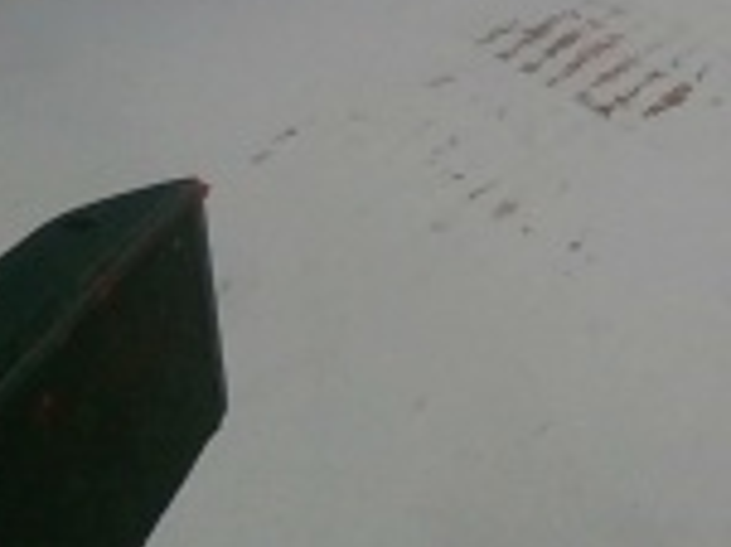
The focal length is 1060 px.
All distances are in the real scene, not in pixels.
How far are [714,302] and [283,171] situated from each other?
5.57 inches

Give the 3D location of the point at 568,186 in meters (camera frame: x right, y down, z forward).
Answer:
(0.055, -0.023, 0.282)

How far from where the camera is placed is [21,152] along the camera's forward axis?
1.237 ft

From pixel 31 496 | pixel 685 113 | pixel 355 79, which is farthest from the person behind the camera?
pixel 355 79

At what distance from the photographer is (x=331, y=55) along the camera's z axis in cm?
36.8

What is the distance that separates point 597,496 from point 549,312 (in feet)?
0.174

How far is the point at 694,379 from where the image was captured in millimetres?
224

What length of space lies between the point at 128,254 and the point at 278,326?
0.192 metres

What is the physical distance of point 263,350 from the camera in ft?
0.891

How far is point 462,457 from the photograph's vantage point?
22.9 centimetres

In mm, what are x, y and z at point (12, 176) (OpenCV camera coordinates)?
(-110, -32, 369)

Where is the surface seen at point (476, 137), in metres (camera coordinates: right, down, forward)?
(0.033, -0.040, 0.309)

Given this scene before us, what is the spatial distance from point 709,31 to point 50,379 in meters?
0.283

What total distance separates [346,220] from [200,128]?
3.18 inches

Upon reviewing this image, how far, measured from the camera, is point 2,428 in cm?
7.1

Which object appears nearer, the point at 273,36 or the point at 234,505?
the point at 234,505

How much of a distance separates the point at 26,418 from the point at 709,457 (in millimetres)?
165

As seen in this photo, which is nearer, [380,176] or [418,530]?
[418,530]

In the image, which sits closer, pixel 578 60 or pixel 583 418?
pixel 583 418

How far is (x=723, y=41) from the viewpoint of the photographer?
1.013 ft

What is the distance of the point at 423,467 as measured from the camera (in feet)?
0.759

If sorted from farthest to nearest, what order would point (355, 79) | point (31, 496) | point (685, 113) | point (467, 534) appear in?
point (355, 79) > point (685, 113) > point (467, 534) > point (31, 496)

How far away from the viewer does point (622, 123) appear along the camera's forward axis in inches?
11.60
